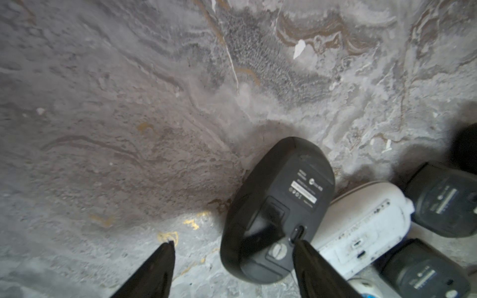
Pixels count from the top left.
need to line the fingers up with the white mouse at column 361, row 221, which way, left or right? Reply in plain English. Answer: Pretty sure it's right.
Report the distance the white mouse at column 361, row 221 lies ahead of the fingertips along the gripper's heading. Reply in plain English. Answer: Roughly 28 mm ahead of the tips.
